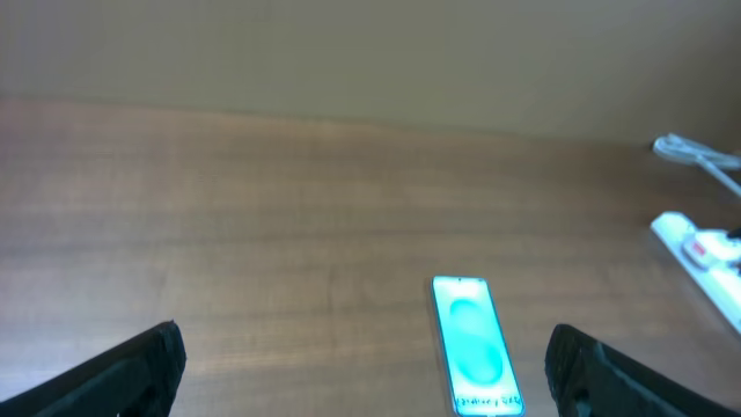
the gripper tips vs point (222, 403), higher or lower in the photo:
higher
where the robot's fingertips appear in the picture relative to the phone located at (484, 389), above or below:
above
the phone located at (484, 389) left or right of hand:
right
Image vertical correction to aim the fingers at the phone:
down
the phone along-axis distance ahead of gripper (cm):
17
